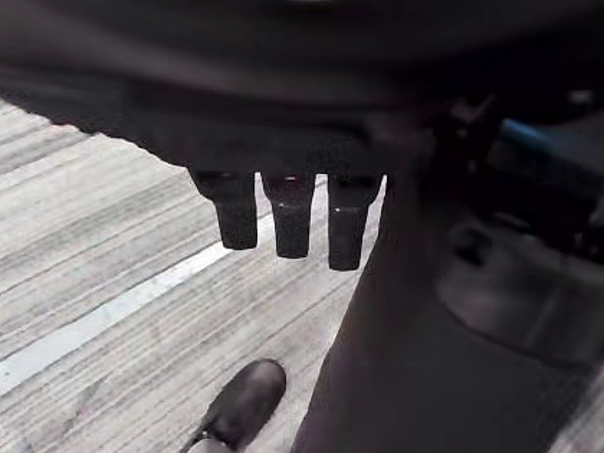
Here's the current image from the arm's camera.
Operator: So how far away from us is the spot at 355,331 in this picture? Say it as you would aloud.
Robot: eighty-seven millimetres
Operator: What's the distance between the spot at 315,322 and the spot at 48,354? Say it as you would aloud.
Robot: three hundred forty-one millimetres
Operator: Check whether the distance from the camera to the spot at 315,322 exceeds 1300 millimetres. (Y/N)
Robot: N
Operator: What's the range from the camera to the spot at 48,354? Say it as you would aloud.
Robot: five hundred seventy-one millimetres
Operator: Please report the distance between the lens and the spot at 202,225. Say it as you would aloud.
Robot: six hundred fifty millimetres
